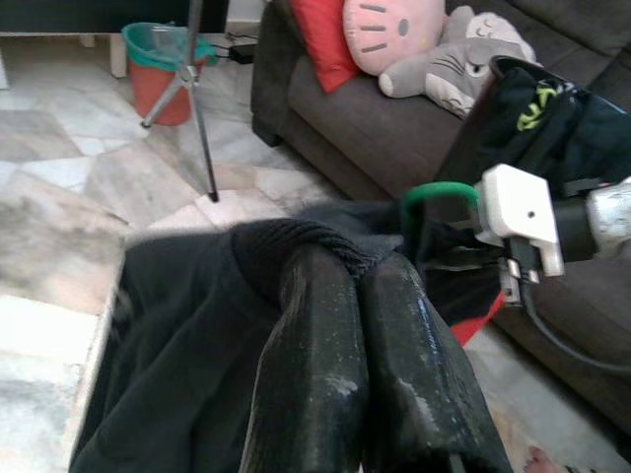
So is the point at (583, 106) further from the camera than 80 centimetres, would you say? No
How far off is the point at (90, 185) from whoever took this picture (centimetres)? Approx. 104.3 centimetres
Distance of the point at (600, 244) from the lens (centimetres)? Approx. 28.3 centimetres
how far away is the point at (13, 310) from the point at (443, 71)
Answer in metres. Approx. 1.124 metres
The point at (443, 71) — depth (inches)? Approx. 40.8 inches
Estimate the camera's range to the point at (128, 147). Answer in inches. Approx. 46.8 inches
